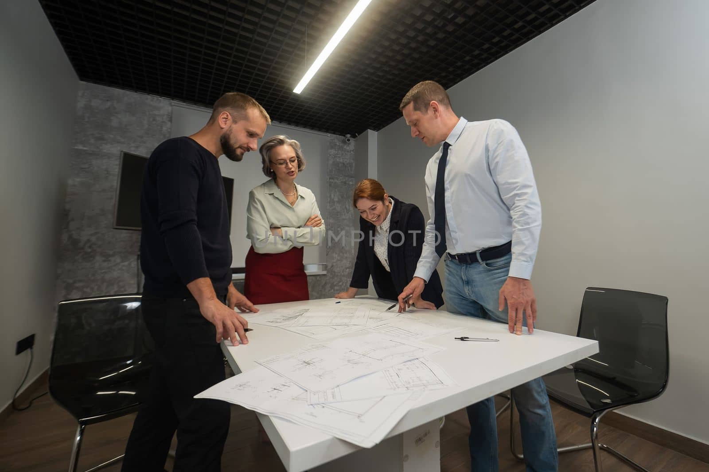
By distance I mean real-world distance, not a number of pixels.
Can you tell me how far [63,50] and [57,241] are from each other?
175 cm

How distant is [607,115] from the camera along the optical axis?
223 centimetres

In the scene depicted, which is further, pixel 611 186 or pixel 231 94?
pixel 611 186

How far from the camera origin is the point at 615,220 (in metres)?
2.17

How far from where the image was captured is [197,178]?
1.08 metres

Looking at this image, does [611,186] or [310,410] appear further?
[611,186]

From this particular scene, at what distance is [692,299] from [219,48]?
13.0 ft

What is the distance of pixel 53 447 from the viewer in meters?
1.81

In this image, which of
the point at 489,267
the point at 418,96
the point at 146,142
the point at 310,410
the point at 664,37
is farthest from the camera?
the point at 146,142

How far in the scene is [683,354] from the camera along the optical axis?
6.11ft

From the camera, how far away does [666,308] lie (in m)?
1.49

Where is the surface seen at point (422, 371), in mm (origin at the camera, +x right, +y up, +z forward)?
(151, -300, 708)

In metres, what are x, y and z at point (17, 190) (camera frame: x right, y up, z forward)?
(-2.25, 0.30, 2.13)

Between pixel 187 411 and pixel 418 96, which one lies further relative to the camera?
pixel 418 96

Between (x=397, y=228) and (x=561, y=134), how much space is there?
1.62 metres

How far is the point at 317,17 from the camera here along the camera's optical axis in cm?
258

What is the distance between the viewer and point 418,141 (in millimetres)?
3979

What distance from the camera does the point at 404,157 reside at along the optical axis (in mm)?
4195

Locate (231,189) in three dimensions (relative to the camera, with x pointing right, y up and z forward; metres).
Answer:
(-1.44, 0.54, 3.73)

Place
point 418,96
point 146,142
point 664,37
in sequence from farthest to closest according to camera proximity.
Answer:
point 146,142 > point 664,37 > point 418,96

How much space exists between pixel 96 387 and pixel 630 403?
7.76 ft

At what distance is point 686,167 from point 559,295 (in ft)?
3.66

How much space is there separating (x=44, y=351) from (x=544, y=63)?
16.1 ft
